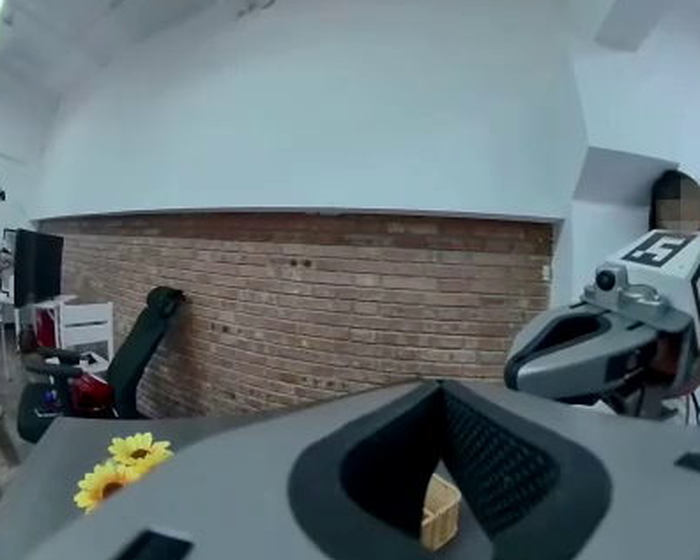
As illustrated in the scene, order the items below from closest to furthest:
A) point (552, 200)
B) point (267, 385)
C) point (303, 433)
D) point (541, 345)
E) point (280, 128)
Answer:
point (303, 433)
point (541, 345)
point (552, 200)
point (280, 128)
point (267, 385)

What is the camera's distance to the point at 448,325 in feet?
3.415

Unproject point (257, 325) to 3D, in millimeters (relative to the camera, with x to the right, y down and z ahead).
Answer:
(-454, 224, 1348)

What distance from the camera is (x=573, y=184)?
66.9cm

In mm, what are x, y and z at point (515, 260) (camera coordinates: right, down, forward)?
(661, -69, 939)

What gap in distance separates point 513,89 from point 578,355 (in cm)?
118.5

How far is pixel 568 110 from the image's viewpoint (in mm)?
637

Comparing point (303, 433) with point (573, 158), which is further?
point (573, 158)

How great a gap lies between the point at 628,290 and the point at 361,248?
105.1cm

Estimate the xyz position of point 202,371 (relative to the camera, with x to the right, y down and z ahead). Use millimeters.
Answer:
(-839, 512, 1488)

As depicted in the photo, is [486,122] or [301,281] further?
[301,281]

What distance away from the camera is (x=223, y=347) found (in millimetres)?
1425

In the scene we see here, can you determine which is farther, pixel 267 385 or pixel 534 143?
pixel 267 385

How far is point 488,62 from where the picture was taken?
818 millimetres

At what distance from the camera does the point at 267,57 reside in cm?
121.1

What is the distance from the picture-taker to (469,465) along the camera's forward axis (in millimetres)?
82

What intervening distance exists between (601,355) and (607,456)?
118mm

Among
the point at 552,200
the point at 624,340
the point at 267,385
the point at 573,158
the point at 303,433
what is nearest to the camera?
the point at 303,433

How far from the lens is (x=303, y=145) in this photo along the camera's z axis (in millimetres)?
1103

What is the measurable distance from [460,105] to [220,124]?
121.0 cm

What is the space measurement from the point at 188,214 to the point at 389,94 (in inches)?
50.57

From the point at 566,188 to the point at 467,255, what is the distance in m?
0.478

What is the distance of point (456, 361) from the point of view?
103.1cm
